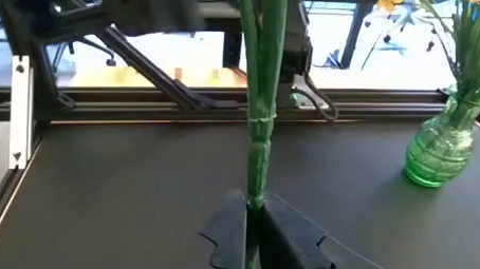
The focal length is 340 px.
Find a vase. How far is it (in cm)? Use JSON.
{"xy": [440, 146], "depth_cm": 43.4}
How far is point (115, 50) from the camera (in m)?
0.478
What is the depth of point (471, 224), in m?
0.423
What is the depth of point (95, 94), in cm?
57.9
